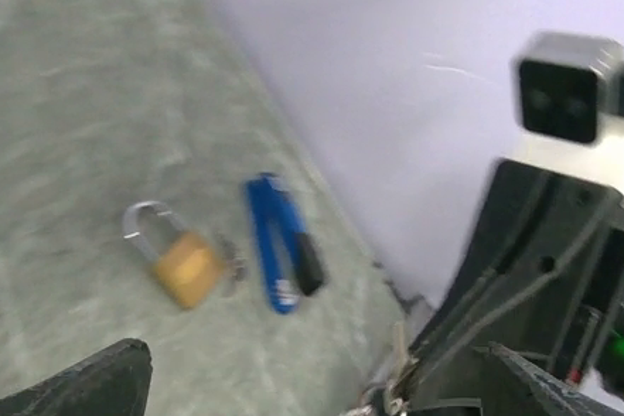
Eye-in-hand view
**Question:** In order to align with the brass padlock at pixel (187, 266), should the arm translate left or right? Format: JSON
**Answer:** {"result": "left"}

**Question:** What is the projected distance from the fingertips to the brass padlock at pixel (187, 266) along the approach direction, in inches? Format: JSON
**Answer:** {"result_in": 10.8}

